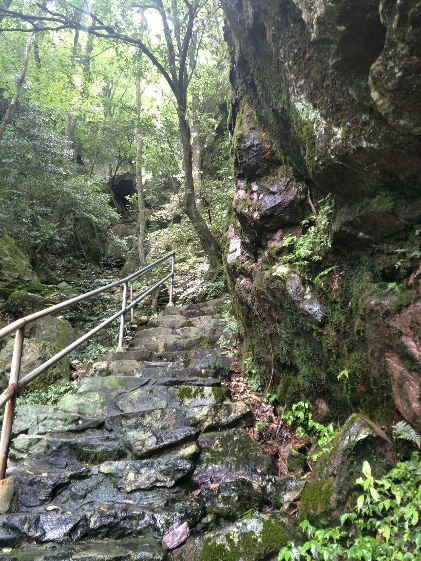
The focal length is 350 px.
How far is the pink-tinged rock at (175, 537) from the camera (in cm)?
191.4
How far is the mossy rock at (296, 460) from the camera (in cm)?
251.2
